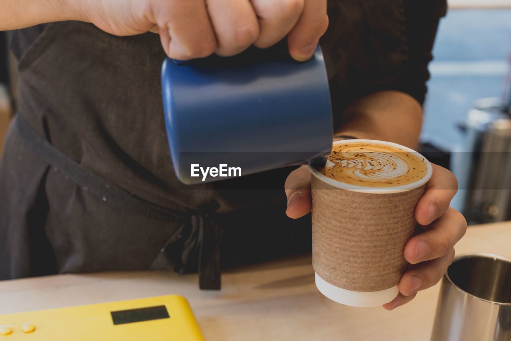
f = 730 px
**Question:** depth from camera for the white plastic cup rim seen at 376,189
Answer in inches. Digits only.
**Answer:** 18.5

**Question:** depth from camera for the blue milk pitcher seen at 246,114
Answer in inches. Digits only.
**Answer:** 17.8

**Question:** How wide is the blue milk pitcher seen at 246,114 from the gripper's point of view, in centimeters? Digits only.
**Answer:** 10.4

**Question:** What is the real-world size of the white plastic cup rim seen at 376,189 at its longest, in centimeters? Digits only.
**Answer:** 7.8

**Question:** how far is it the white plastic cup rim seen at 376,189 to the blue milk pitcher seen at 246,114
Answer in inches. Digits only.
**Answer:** 3.8

